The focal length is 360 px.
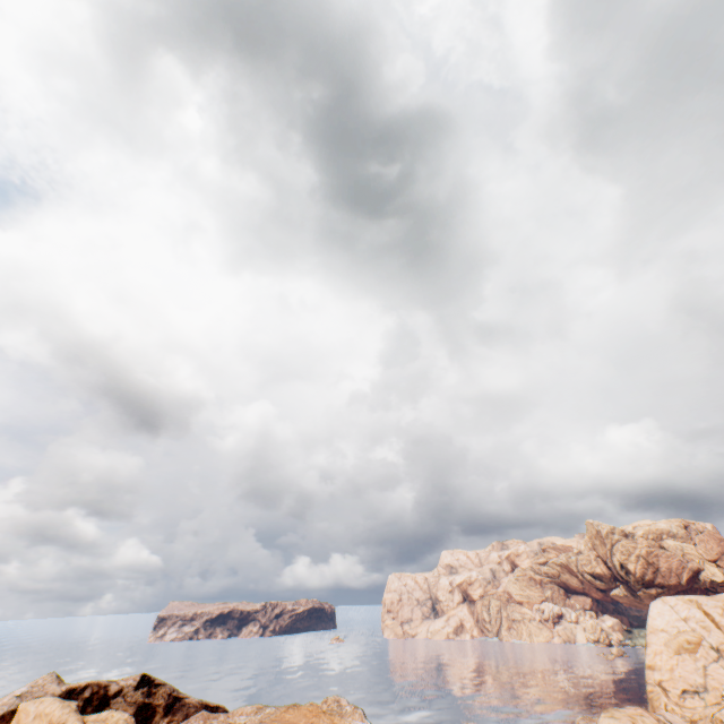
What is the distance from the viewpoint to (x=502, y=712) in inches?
2923

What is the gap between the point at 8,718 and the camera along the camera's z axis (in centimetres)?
5044

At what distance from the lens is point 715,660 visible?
65875mm

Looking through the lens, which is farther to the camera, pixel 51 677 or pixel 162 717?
pixel 162 717

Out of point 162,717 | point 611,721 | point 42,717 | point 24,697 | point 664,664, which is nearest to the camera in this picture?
point 611,721

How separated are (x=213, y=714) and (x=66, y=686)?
94.8 ft

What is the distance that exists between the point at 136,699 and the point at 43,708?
18.5m

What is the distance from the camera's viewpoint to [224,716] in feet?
161

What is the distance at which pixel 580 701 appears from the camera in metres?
79.3

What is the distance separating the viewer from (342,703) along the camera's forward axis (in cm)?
5578

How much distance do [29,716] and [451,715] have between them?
2806 inches

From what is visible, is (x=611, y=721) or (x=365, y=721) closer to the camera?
(x=611, y=721)

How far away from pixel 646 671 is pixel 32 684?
109677 millimetres

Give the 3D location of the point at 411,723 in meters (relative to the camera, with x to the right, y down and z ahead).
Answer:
(9.41, 69.08, 69.19)

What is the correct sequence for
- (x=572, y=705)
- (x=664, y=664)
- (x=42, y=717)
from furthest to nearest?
1. (x=572, y=705)
2. (x=664, y=664)
3. (x=42, y=717)

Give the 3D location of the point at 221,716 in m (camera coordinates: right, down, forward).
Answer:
(-19.03, 47.91, 48.91)

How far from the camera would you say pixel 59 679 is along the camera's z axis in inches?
2378

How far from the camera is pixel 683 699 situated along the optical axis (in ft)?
215

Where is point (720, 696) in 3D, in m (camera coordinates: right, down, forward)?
(61.75, 57.66, 62.44)

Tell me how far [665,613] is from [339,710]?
6971cm

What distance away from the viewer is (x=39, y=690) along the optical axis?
5706cm

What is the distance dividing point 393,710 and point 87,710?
5628cm
